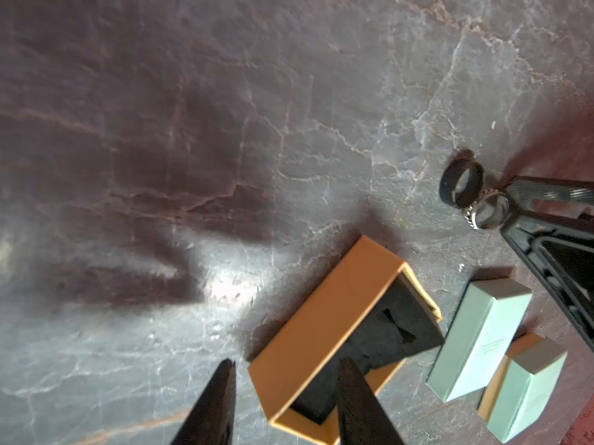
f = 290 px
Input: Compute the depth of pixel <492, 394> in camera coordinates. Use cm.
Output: 27.2 centimetres.
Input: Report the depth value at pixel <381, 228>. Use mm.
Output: 140 millimetres.
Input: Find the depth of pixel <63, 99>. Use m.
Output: 0.070 metres.
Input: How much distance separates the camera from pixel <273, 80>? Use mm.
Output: 92 millimetres.
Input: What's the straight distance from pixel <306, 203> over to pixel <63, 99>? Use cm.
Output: 8.0 centimetres.
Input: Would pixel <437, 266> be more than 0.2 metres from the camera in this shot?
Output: No.
